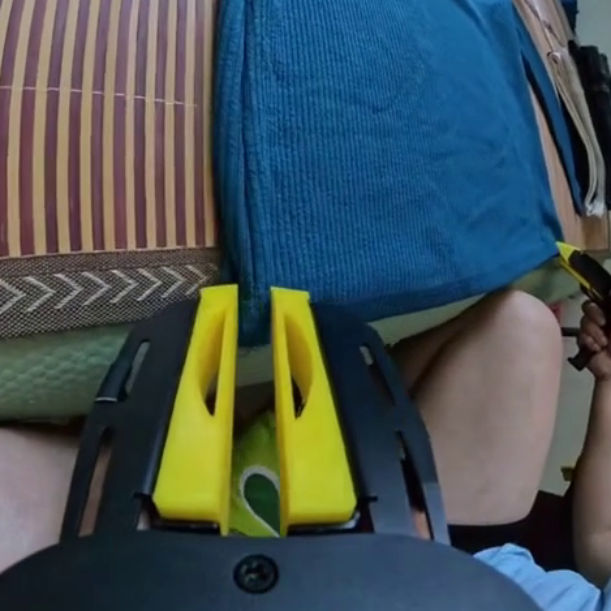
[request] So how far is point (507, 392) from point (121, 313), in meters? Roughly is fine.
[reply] About 0.44 meters apart.
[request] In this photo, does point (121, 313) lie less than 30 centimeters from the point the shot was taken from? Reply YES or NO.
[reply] YES
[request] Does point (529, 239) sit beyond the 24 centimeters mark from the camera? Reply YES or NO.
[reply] YES
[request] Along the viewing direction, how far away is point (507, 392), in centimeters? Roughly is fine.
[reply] Roughly 42 centimeters from the viewpoint.
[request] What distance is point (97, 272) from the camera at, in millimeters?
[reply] It's about 151 millimeters away.
